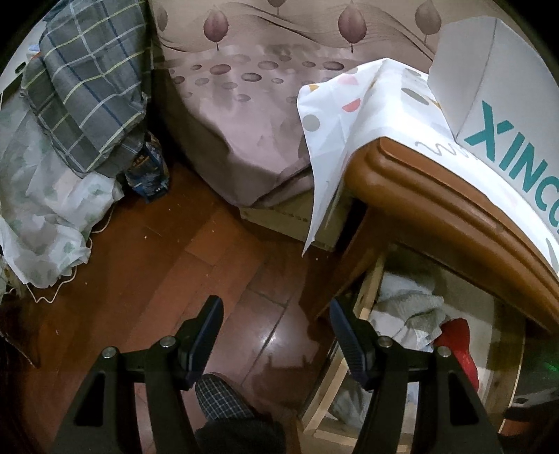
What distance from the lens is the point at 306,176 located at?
0.41 meters

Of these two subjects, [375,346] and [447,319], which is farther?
[447,319]

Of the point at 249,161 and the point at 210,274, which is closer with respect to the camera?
the point at 249,161

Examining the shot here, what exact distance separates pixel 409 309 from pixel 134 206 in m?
0.90

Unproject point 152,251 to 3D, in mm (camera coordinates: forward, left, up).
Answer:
(611, 400, -35)

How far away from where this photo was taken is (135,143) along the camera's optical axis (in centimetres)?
49.4

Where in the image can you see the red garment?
(458,335)

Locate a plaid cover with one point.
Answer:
(87, 87)

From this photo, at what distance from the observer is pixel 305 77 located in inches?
13.67

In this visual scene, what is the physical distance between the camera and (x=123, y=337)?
1.537 feet

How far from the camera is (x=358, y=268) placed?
8.78 inches

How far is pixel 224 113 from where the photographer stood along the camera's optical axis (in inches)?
16.62

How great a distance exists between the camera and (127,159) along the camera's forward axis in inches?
20.09

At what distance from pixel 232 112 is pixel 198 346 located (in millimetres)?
486

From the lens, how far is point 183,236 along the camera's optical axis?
0.64m

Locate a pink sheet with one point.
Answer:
(245,98)

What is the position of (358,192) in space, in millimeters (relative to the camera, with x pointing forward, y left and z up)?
(106, -44, 26)

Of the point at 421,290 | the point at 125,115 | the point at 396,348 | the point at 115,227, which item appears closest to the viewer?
the point at 396,348

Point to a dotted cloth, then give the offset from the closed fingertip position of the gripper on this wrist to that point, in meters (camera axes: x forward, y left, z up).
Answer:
(342,115), offset (0.188, -0.118, 0.256)

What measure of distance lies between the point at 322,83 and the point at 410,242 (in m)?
0.34

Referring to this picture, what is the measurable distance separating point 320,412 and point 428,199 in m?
0.20
